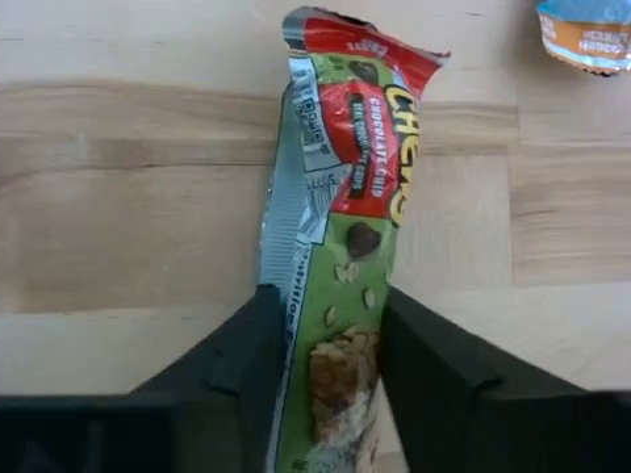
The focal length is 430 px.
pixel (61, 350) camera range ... 10.4 centimetres
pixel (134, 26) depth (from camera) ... 11.0 centimetres
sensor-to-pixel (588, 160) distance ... 13.9 centimetres
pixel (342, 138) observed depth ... 8.8 centimetres
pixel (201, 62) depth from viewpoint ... 11.4 centimetres
